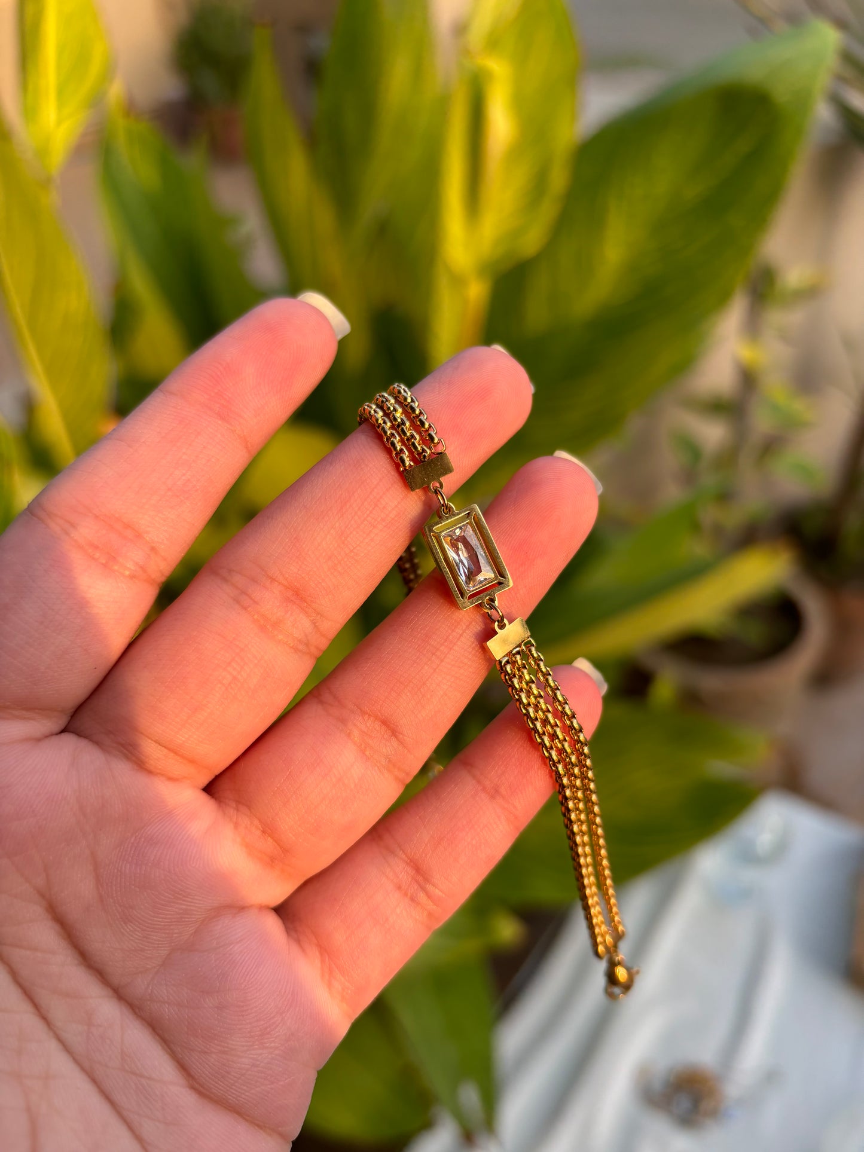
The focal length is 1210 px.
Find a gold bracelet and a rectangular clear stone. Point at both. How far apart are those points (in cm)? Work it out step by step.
Gold bracelet: at (509, 656), depth: about 17.1 cm
Rectangular clear stone: at (467, 555), depth: about 16.4 cm
Difference across the image: about 1.5 cm
Depth difference = 17.1 - 16.4 = 0.7 cm
Straight-line distance = sqrt(difference across the image^2 + depth difference^2) = sqrt(1.5^2 + 0.7^2) = 1.7 cm
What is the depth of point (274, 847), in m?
0.17
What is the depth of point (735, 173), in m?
0.19
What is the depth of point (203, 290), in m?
0.24
